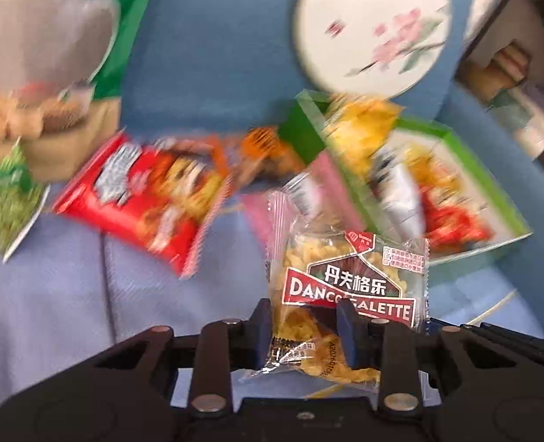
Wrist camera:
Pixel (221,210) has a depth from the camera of 0.26 meters.
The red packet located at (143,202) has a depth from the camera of 0.20 meters.
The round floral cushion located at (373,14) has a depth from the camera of 0.28 meters.
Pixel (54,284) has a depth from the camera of 0.16 meters.
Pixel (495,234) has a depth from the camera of 0.37 meters.
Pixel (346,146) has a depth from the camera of 0.28 meters.
